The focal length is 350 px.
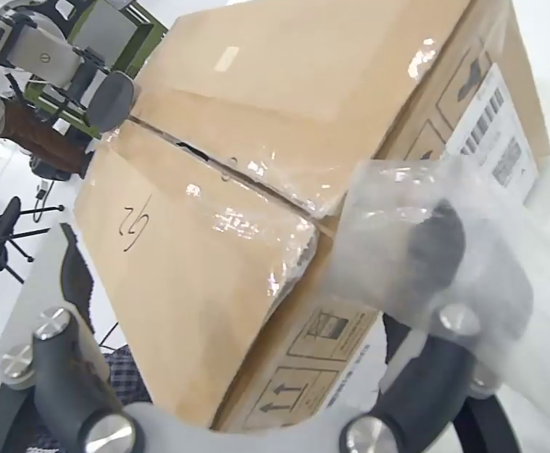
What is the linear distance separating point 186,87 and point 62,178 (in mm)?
3160

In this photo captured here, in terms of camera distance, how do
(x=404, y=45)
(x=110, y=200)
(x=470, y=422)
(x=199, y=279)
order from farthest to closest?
1. (x=110, y=200)
2. (x=199, y=279)
3. (x=404, y=45)
4. (x=470, y=422)

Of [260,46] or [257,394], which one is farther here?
[260,46]

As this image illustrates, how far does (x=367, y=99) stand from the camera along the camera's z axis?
0.444 ft

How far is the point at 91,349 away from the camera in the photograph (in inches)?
3.14

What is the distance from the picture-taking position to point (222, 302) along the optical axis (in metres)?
0.154

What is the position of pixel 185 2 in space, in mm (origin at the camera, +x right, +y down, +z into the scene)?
(-797, -1950, 2832)

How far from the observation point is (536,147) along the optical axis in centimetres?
19.9

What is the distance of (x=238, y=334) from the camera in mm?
143

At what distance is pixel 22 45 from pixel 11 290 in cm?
325.1

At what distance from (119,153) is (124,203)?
7.1 centimetres

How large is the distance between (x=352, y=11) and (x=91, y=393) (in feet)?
0.586

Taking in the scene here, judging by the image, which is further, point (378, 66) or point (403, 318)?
point (378, 66)

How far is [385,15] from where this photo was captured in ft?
0.474

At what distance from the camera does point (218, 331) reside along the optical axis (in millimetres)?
151

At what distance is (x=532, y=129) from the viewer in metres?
0.186

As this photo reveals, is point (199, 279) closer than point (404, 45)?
No

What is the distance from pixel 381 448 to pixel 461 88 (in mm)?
131

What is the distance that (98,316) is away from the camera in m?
1.769

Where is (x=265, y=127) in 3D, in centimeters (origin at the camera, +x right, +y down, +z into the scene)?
(-0.6, -4.8, 17.0)

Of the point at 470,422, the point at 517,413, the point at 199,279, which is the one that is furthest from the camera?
the point at 517,413

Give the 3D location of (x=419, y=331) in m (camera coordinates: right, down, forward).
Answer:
(0.031, 0.023, 0.078)

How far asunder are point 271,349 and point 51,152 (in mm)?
2885
